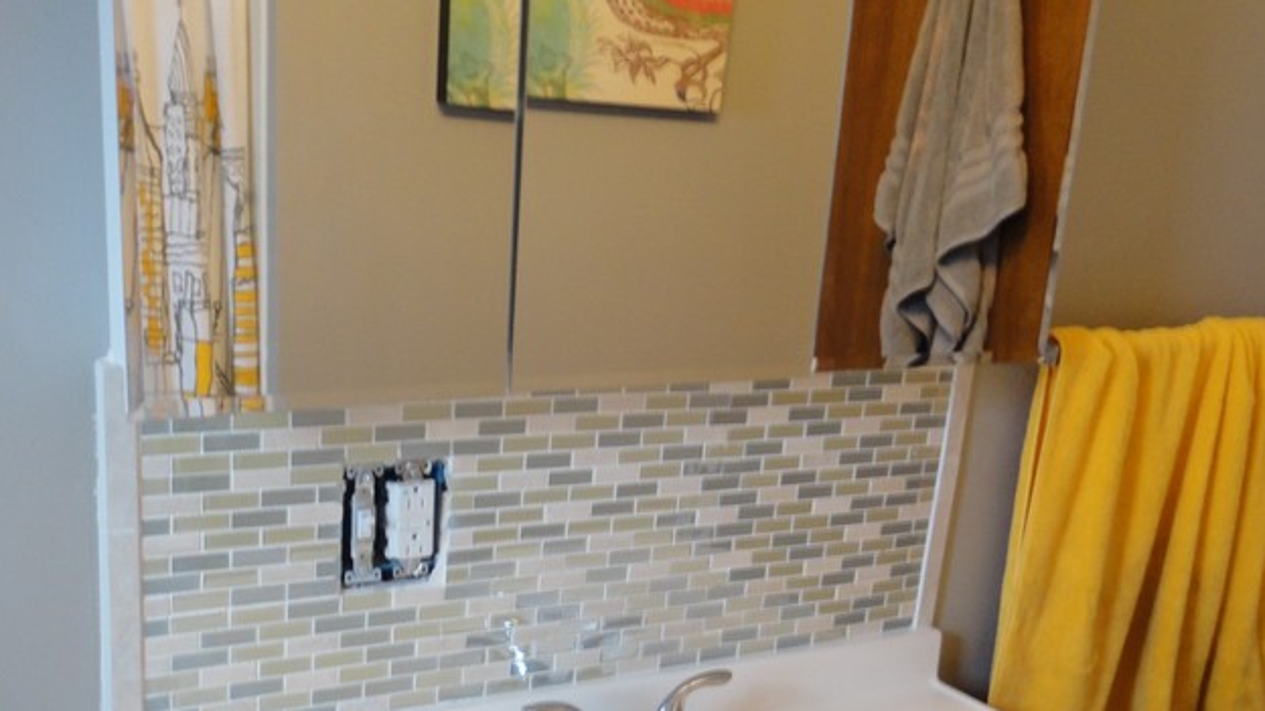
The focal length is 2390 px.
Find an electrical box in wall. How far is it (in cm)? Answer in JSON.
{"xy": [392, 521], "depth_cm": 206.1}
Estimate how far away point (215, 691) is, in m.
2.034
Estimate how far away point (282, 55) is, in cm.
183.3
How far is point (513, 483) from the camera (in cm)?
212.4
